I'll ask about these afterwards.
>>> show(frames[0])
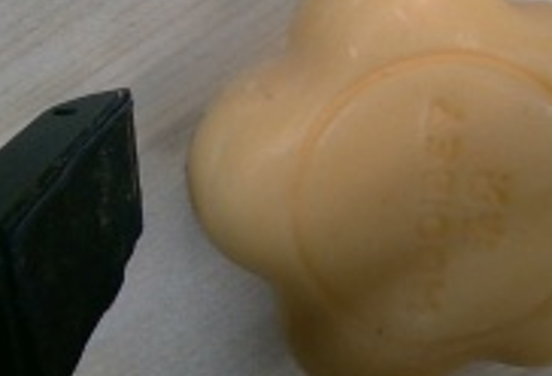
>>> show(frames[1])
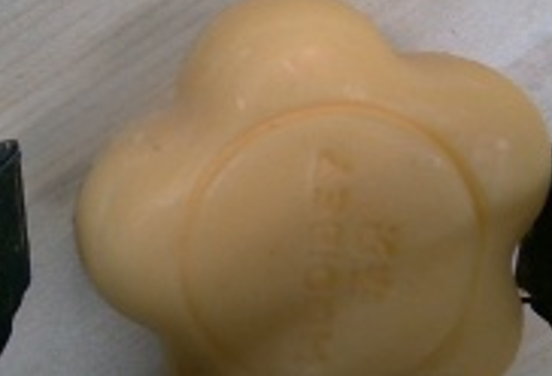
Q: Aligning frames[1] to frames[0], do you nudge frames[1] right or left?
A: right
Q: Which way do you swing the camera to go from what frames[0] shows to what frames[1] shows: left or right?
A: right
